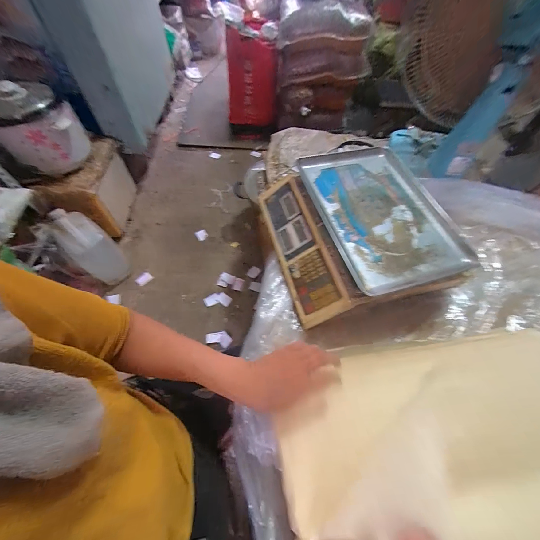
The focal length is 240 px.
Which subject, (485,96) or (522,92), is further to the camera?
(522,92)

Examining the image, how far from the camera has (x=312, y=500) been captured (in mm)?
316

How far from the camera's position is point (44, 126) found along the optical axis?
740 millimetres

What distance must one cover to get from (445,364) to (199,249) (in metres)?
0.982

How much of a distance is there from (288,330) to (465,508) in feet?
1.081

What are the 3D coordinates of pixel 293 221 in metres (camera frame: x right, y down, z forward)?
(0.050, -0.101, 0.516)

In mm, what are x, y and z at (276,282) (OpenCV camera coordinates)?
(13, 26, 499)

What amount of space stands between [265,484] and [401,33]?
2.138 metres

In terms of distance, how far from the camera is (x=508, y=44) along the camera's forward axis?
439mm

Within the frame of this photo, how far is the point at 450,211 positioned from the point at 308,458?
2.059 ft

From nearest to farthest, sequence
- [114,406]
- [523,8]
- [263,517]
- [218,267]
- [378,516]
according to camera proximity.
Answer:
[114,406] → [378,516] → [263,517] → [523,8] → [218,267]

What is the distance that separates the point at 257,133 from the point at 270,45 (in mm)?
402

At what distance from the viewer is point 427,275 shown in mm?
400

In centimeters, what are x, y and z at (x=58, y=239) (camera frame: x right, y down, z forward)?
(-68.5, -9.9, 79.3)

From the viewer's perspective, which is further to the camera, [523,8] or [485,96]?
[485,96]

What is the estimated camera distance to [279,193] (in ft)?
1.820

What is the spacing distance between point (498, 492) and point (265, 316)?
409 mm

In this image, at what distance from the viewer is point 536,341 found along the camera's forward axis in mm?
430

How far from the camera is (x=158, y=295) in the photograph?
983 mm

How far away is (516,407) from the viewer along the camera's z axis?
1.263 ft

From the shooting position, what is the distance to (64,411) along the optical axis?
17.9cm

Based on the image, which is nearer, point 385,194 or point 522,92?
point 385,194

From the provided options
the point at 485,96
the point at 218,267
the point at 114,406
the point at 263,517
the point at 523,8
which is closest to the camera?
the point at 114,406
